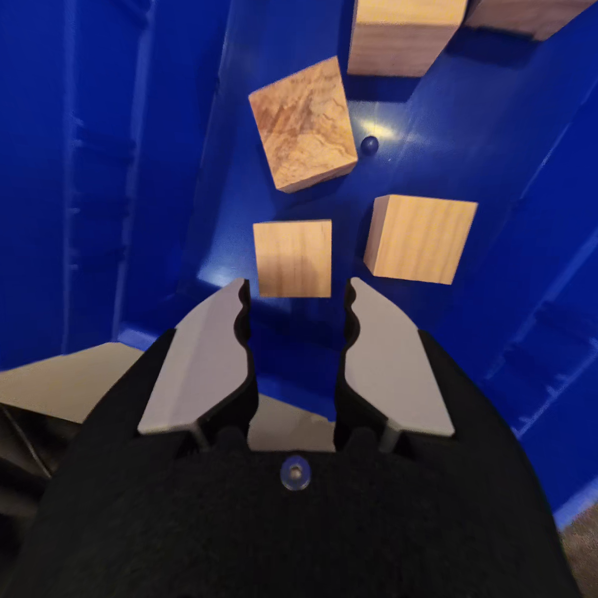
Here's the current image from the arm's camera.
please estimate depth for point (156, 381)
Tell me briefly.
Close to 7.2 centimeters.

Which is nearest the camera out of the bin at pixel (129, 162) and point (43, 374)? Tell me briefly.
Closer: the bin at pixel (129, 162)

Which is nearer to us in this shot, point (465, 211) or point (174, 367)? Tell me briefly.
That would be point (174, 367).

